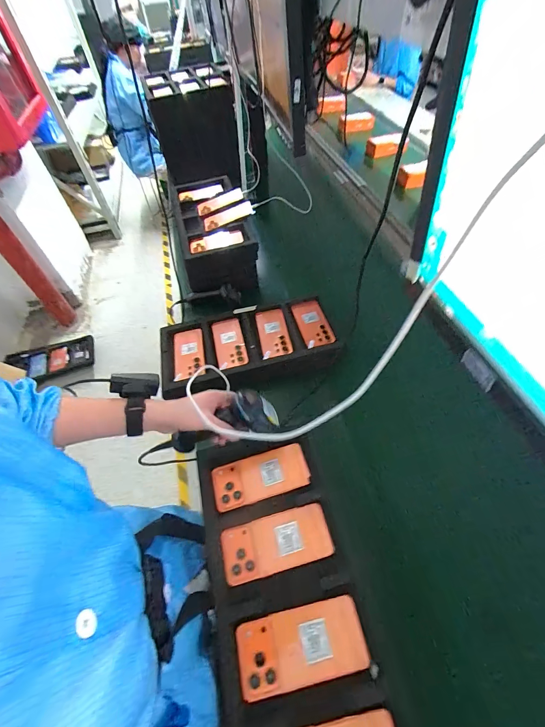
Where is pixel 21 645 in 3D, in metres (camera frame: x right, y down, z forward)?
(-0.171, 0.192, 0.213)

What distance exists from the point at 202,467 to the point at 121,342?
65.80 inches

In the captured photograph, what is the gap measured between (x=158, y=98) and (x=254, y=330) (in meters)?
1.260

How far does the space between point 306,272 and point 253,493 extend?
0.930 m

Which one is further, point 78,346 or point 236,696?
point 78,346

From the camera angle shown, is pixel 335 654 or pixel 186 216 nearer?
pixel 335 654

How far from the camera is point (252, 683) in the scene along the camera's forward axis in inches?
15.39

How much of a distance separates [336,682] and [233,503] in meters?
0.254

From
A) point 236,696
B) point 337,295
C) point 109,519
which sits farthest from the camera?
point 337,295

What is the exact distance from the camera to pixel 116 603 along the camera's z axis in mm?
301

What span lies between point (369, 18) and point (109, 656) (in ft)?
2.657

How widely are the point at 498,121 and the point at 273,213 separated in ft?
2.958

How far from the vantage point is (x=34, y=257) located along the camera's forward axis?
1.723 m

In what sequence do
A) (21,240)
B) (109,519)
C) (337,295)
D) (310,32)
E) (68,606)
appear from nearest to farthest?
(68,606), (109,519), (310,32), (337,295), (21,240)

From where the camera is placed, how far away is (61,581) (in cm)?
26.1

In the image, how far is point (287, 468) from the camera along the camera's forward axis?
543mm

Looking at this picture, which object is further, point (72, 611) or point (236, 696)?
point (236, 696)

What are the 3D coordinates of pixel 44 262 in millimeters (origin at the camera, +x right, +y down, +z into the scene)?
(-1305, -579, 1798)

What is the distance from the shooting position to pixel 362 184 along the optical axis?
1.476 metres

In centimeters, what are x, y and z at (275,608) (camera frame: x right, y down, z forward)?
(0.4, 34.1, 43.7)

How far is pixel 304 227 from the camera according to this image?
1.106 metres

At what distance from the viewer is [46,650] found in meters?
0.228

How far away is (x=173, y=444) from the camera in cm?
51.5
